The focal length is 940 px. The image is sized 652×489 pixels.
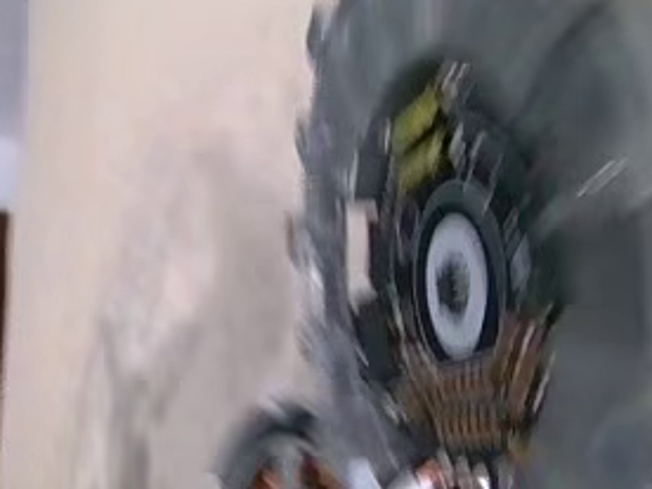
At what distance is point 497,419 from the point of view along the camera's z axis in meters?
0.101

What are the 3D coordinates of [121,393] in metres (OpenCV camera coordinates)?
(-0.085, 0.062, 0.380)

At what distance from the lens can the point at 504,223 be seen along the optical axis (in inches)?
4.05

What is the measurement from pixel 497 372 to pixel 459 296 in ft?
0.040

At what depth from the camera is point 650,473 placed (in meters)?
0.081

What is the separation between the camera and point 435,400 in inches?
4.45

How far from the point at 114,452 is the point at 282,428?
0.736ft

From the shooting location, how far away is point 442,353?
0.113 metres

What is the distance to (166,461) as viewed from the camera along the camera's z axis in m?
0.322

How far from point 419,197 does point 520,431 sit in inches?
1.40

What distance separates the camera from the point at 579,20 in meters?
0.091

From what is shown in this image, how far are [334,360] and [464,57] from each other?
1.92 inches

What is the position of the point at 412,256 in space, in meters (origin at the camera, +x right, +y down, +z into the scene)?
(0.011, 0.002, 0.122)

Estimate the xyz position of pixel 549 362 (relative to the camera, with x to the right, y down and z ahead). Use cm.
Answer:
(2.1, 1.2, 9.3)

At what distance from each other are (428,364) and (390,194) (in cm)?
2.5

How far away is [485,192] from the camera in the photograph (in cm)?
10.7

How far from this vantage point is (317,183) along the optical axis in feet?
0.481
